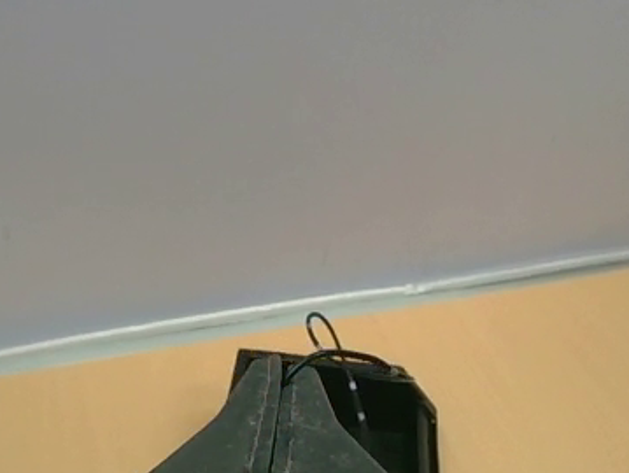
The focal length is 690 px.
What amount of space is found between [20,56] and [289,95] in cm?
21.8

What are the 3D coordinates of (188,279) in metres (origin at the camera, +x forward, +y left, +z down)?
(0.695, 0.128, 0.044)

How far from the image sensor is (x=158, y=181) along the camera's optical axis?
24.36 inches

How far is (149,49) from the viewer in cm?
54.8

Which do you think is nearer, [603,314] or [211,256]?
[211,256]

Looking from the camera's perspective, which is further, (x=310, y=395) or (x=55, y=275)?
(x=55, y=275)

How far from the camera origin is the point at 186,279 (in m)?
0.695

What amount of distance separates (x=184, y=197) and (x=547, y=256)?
46.7 centimetres

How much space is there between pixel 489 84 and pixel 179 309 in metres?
0.382

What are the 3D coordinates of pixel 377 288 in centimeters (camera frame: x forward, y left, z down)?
(79.0, -7.3, 6.0)

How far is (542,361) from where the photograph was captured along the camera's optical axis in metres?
0.711

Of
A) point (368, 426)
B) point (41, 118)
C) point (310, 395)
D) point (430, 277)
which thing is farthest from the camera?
point (430, 277)

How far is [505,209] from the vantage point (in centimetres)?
78.2

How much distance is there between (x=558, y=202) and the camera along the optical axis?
0.801 m

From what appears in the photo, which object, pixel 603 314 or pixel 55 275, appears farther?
pixel 603 314

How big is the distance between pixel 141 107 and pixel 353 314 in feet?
1.044

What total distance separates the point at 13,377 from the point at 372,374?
340 millimetres

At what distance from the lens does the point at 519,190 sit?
0.769 meters

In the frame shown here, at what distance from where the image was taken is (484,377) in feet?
2.248

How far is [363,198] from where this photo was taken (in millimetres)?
707

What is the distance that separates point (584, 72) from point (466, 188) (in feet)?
0.525

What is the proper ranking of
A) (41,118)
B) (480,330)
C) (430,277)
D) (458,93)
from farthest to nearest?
1. (430,277)
2. (480,330)
3. (458,93)
4. (41,118)

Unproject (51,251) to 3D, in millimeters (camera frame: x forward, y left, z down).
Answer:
(626, 240, 14)
